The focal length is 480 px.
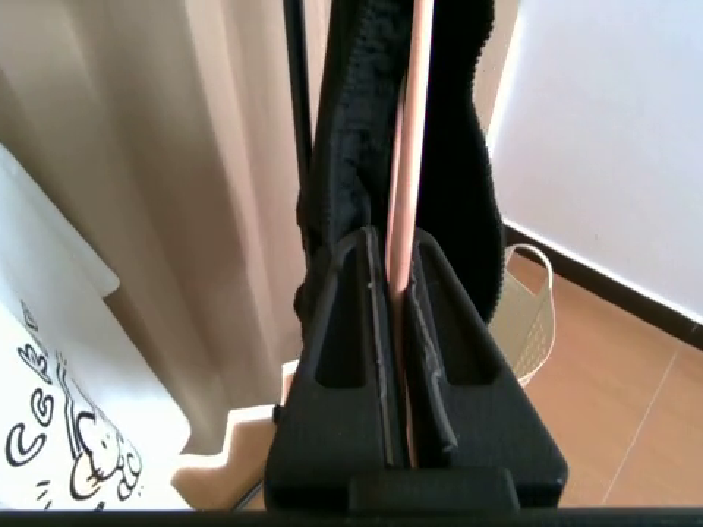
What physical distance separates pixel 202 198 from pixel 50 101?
0.891 ft

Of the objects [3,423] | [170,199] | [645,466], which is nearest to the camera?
[3,423]

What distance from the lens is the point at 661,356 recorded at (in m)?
1.414

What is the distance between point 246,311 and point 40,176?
52.2 centimetres

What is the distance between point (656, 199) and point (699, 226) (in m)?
0.122

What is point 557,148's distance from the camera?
4.735 feet

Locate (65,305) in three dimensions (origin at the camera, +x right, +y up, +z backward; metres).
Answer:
(-0.337, -0.049, -0.553)

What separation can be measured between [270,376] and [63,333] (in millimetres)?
729

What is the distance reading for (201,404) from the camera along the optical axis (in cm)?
106.2

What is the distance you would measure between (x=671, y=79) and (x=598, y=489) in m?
1.003

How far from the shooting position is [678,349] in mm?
1428

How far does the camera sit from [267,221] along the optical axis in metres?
0.953

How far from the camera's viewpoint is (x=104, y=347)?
631 millimetres

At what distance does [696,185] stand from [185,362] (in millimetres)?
1303

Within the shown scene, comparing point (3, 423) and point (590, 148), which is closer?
point (3, 423)

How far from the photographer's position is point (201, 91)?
66.8cm

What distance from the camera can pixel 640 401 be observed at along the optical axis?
4.303ft

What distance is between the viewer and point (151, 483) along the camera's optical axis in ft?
1.946

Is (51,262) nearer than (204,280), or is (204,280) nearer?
(51,262)

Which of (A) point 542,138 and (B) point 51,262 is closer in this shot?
(B) point 51,262

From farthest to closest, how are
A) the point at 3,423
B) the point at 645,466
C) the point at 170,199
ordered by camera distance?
1. the point at 645,466
2. the point at 170,199
3. the point at 3,423

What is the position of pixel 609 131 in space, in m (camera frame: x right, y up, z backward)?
(0.706, 0.364, -1.295)

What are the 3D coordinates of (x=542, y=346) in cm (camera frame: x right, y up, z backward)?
(48.1, -20.9, -120.2)
